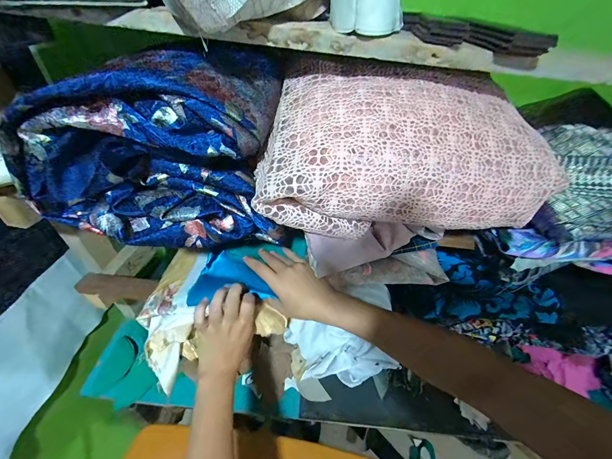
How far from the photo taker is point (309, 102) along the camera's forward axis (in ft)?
0.90

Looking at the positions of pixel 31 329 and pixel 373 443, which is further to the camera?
pixel 373 443

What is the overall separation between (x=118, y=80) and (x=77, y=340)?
2.338 ft

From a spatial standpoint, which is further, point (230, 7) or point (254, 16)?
point (254, 16)

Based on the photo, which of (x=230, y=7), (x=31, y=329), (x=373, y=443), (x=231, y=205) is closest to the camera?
(x=230, y=7)

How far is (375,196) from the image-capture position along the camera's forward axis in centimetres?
25.9

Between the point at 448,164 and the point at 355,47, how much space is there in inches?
5.53

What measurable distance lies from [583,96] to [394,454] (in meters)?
1.30

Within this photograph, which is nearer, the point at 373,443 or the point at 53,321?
the point at 53,321

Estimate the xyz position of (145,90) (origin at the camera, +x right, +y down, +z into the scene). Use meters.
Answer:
(-0.138, -0.120, 0.226)

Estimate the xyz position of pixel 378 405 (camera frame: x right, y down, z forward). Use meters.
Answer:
(0.176, 0.426, 0.635)

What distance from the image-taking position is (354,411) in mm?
631

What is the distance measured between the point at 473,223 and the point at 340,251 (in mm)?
150

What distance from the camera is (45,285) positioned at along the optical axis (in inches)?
21.80

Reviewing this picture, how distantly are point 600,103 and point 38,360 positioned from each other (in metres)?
1.12

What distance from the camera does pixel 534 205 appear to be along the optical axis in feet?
0.90

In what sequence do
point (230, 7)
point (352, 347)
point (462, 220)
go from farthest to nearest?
1. point (352, 347)
2. point (462, 220)
3. point (230, 7)

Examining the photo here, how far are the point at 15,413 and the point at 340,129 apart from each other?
2.701 feet

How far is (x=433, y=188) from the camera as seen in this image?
0.836 ft

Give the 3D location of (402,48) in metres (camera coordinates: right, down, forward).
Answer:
(0.090, -0.169, 0.246)

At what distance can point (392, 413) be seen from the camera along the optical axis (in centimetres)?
62.6

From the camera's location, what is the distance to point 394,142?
9.65 inches

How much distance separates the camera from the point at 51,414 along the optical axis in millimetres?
637
